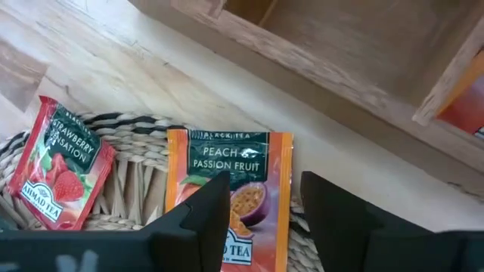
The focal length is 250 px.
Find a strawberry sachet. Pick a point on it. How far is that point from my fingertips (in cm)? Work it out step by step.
Where the fingertips would meet: pixel (266, 180), depth: about 10.9 cm
Strawberry sachet: pixel (64, 170), depth: about 14.6 cm
Ahead = object depth - fingertip depth = 14.6 - 10.9 = 3.7 cm
Right of the fingertips: about -11.8 cm
Down from the fingertips: about 0.1 cm
Distance = sqrt(ahead^2 + right^2 + down^2) = sqrt(3.7^2 + (-11.8)^2 + 0.1^2) = 12.4 cm
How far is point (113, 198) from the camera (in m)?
0.148
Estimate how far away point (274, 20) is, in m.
0.126
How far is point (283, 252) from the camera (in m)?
0.118
